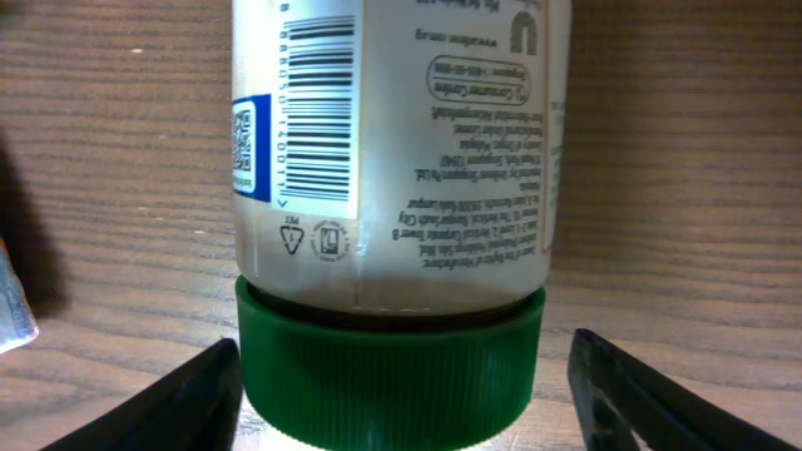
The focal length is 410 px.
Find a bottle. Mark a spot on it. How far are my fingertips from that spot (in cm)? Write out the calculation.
Where the fingertips would meet: pixel (396, 373), depth ≈ 9.5 cm
Bottle: pixel (399, 112), depth ≈ 5.8 cm
Forward = object depth - fingertip depth = 5.8 - 9.5 = -3.7 cm
Right of the fingertips ≈ 0.0 cm
Down from the fingertips ≈ -5.1 cm
Total distance = √(forward² + right² + down²) = √((-3.7)² + 0.0² + (-5.1)²) = 6.3 cm
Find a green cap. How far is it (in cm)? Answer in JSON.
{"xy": [355, 390], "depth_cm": 6.5}
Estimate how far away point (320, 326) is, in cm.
6.5
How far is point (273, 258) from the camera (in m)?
0.066
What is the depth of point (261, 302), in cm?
7.2
